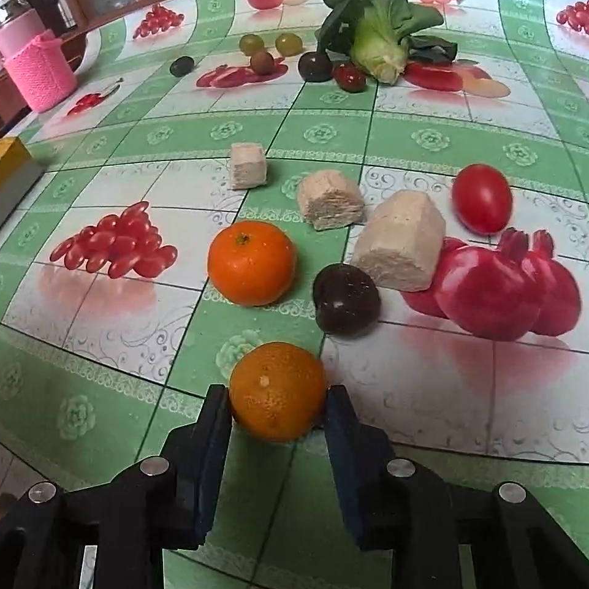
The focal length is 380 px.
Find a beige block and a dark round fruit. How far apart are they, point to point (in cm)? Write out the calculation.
Beige block: at (399, 244), depth ≈ 12.6 cm
Dark round fruit: at (345, 294), depth ≈ 12.9 cm
Difference in the image plane ≈ 2.6 cm
Depth difference = 12.9 - 12.6 = 0.3 cm
Straight-line distance = √(difference in the image plane² + depth difference²) = √(2.6² + 0.3²) = 2.6 cm
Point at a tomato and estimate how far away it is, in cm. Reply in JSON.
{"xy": [482, 192], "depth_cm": 13.7}
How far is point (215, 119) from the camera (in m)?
0.251
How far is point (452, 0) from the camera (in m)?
0.285
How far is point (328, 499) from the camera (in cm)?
11.1
